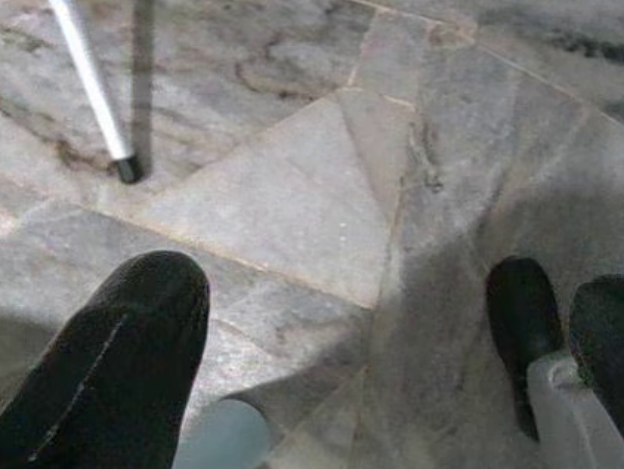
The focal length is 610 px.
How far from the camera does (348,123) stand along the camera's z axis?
0.655m

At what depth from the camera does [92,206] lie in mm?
723

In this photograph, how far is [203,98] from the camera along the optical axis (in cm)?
69.1

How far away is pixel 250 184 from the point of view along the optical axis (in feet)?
2.227

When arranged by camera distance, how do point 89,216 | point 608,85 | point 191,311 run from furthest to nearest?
1. point 89,216
2. point 608,85
3. point 191,311

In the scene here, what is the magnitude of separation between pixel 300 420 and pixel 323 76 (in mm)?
381

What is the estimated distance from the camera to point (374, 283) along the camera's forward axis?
64.8 cm

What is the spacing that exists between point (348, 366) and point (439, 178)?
0.227 m

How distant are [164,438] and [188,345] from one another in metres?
0.014

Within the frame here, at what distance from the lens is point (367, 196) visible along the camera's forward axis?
0.650 m

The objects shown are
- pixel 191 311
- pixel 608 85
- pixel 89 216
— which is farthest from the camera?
pixel 89 216

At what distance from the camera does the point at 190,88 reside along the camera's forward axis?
0.695 meters

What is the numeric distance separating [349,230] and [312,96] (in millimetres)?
151

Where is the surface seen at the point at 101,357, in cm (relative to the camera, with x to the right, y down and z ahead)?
(-2.3, 1.4, 6.8)

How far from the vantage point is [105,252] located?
719 mm

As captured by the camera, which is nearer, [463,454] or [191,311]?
[191,311]

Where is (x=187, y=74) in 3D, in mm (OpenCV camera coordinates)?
(-139, -179, 695)

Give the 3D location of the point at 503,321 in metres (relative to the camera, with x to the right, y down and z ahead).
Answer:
(0.197, 0.090, 0.601)

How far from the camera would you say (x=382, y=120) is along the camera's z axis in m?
0.647

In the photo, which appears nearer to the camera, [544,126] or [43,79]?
[544,126]

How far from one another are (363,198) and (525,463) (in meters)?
0.332

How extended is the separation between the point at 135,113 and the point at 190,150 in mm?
79
